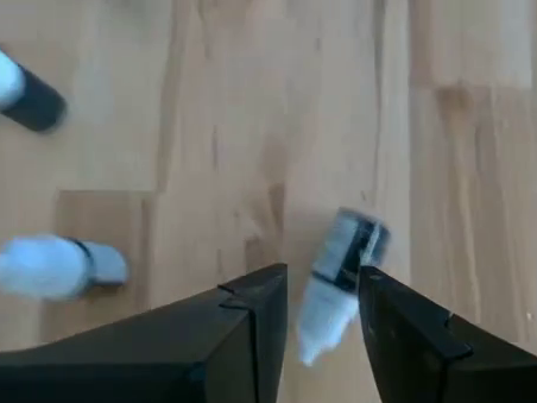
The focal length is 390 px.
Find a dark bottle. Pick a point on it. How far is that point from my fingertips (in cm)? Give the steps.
Where the fingertips would meet: at (328, 281), depth ≈ 10.9 cm
Dark bottle: at (346, 249), depth ≈ 11.5 cm
Forward = object depth - fingertip depth = 11.5 - 10.9 = 0.6 cm
Right of the fingertips ≈ 0.6 cm
Down from the fingertips ≈ -0.9 cm
Straight-line distance = √(forward² + right² + down²) = √(0.6² + 0.6² + (-0.9)²) = 1.2 cm
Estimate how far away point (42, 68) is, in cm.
16.2
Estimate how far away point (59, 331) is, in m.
0.139
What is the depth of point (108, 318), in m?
0.138
